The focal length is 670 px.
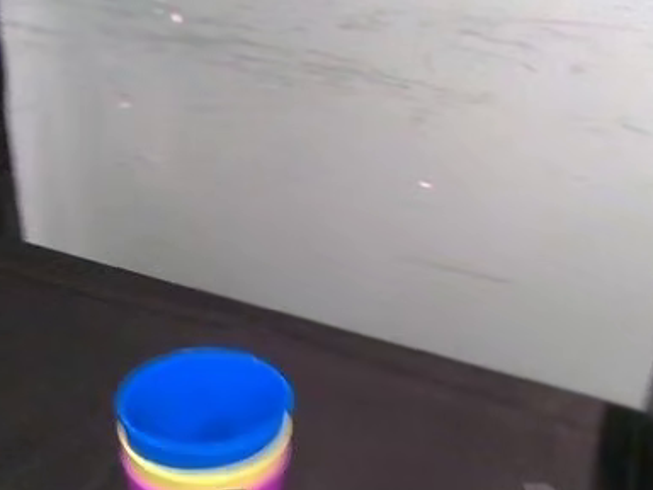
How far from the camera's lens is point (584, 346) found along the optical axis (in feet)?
2.29

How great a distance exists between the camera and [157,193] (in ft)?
2.92

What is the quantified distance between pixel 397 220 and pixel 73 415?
44.2 centimetres

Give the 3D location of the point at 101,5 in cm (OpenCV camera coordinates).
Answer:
(-27.2, -28.8, 83.4)

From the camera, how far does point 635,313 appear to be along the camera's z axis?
66.6 centimetres

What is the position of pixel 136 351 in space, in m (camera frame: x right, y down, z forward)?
(-0.132, 0.074, 0.465)

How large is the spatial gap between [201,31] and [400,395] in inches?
20.66

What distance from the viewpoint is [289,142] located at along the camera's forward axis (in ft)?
2.55

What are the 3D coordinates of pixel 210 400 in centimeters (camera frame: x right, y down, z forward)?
(-4.9, 6.5, 27.8)

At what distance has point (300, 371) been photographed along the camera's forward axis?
45.2 cm

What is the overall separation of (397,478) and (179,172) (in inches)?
23.25

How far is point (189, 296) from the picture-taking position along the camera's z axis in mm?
543

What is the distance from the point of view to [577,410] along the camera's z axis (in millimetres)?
427

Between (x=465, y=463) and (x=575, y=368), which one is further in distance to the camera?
(x=575, y=368)

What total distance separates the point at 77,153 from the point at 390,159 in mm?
453

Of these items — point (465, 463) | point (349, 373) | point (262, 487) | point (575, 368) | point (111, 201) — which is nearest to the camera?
point (262, 487)

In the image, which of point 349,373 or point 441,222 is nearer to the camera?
point 349,373

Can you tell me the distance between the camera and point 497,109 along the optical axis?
665 mm

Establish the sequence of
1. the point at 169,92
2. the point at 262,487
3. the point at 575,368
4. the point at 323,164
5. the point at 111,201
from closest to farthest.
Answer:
the point at 262,487 < the point at 575,368 < the point at 323,164 < the point at 169,92 < the point at 111,201

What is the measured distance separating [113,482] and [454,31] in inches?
20.24

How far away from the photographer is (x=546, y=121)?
0.65m

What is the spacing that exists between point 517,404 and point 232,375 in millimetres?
231

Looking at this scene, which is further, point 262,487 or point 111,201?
point 111,201
